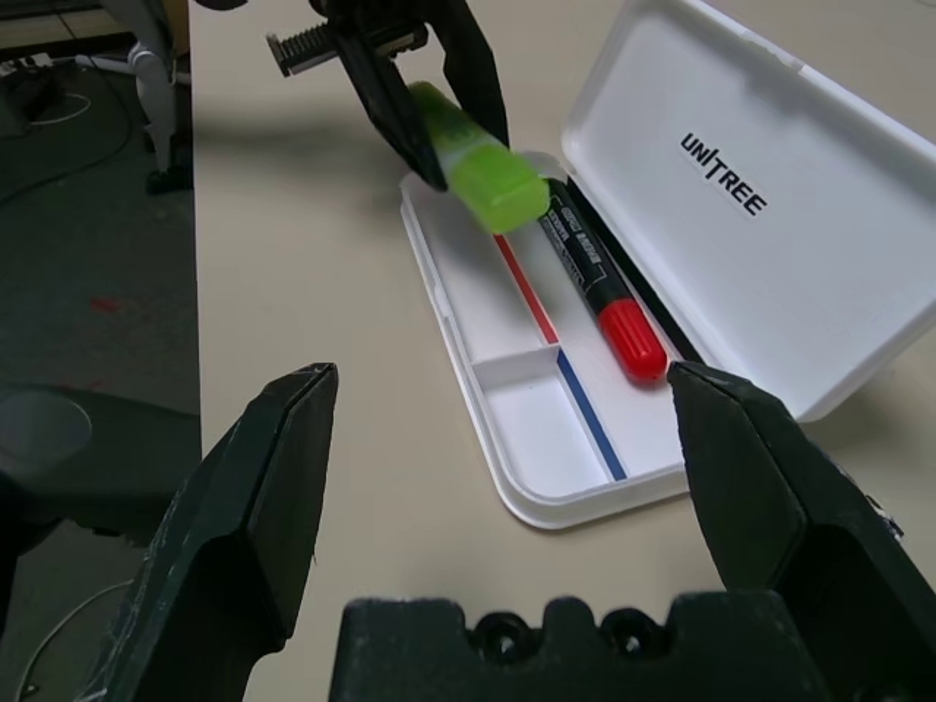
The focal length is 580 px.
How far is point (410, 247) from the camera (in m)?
0.278
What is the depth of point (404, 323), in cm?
24.5
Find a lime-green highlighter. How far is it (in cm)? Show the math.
Pixel: (499, 186)
Edges: (446, 178), (491, 136)
Apparent size = √((491 - 446)² + (178 - 136)²) = 62 px
Real size ≈ 2.5 cm
Distance = focal length · real size / apparent size = 580 · 2.5 / 62 = 23.4 cm
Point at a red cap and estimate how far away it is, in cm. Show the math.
Pixel: (629, 332)
Edges: (614, 353), (653, 330)
Apparent size = √((653 - 614)² + (353 - 330)²) = 45 px
Real size ≈ 1.7 cm
Distance = focal length · real size / apparent size = 580 · 1.7 / 45 = 21.9 cm
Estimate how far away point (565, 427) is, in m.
0.204
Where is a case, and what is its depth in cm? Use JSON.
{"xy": [765, 198], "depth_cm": 20.4}
